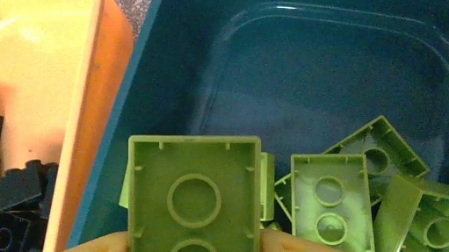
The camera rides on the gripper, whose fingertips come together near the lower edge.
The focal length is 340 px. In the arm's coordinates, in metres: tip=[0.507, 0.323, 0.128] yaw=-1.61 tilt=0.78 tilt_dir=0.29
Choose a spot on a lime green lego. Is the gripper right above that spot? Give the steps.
Lime green lego: pixel (194, 214)
Spot straight below the gripper: (194, 248)
Gap right in the picture: about 0.003 m
Gap up in the picture: about 0.008 m
Picture right, in the arm's axes = (cos(yaw), sin(yaw)) = (cos(-1.61), sin(-1.61)) = (-0.039, -0.999)
Picture up, in the arm's axes = (-sin(yaw), cos(yaw)) = (0.999, -0.039)
Move = gap right * picture right + gap up * picture up = 0.003 * (-0.039, -0.999) + 0.008 * (0.999, -0.039) = (0.008, -0.003) m
Goal = tip + move = (0.507, 0.323) + (0.008, -0.003) = (0.515, 0.320) m
Distance to move = sqrt(0.008^2 + (-0.003)^2) = 0.009 m
Lined up (within 0.02 m)? 0.009 < 0.02, so yes
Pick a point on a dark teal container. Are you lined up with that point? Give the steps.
Dark teal container: pixel (329, 39)
Spot straight below the gripper: (194, 248)
Gap right in the picture: about 0.053 m
Gap up in the picture: about 0.107 m
Picture right, in the arm's axes = (cos(yaw), sin(yaw)) = (cos(-1.61), sin(-1.61)) = (-0.039, -0.999)
Picture up, in the arm's axes = (-sin(yaw), cos(yaw)) = (0.999, -0.039)
Move = gap right * picture right + gap up * picture up = 0.053 * (-0.039, -0.999) + 0.107 * (0.999, -0.039) = (0.105, -0.057) m
Goal = tip + move = (0.507, 0.323) + (0.105, -0.057) = (0.612, 0.266) m
Distance to move = sqrt(0.105^2 + (-0.057)^2) = 0.119 m
Lined up (within 0.02 m)? 0.119 >= 0.02, so no
